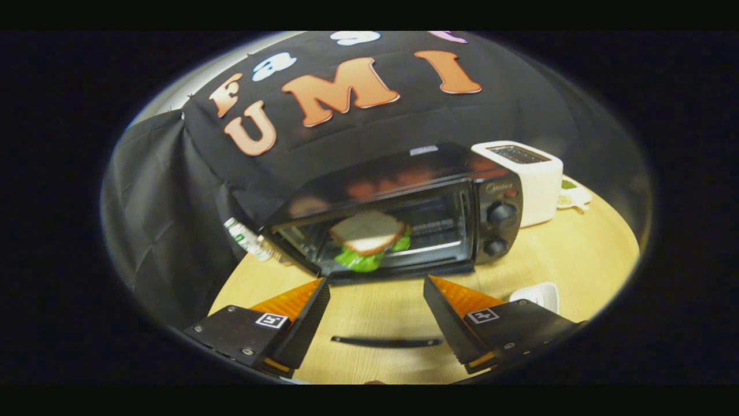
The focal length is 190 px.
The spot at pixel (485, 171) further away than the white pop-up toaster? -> nope
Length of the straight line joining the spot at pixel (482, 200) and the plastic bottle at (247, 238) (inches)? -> 23.9in
